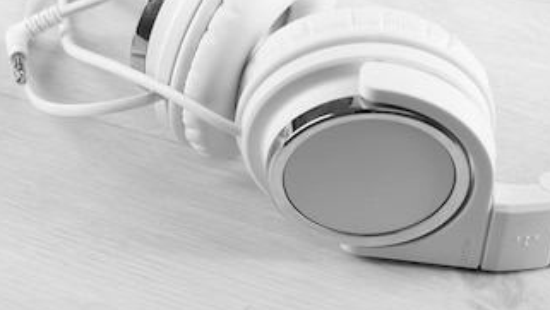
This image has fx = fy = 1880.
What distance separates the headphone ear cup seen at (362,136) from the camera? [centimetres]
Close to 51.0 cm.
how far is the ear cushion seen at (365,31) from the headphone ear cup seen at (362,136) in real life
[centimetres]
~2.8 cm
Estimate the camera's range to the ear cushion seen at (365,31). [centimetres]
That's 50.8 cm.
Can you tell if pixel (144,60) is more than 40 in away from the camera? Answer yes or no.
No
